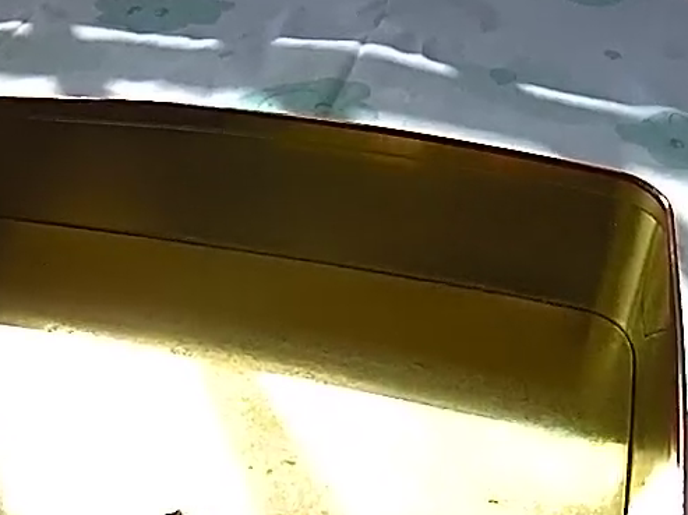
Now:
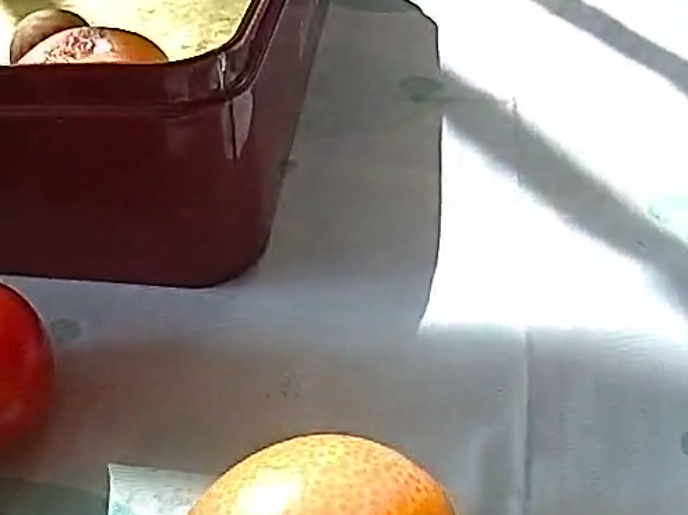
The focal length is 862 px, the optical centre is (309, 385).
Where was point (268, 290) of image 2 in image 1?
out of view
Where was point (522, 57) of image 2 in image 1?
out of view
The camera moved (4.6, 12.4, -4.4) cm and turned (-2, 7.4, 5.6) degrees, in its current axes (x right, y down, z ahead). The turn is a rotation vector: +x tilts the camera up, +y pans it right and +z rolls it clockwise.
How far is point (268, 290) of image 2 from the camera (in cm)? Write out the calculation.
In image 1: out of view, so can't triangulate
Depth ≈ 17.2 cm
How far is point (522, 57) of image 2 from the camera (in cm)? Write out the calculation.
In image 1: out of view, so can't triangulate
Depth ≈ 23.2 cm
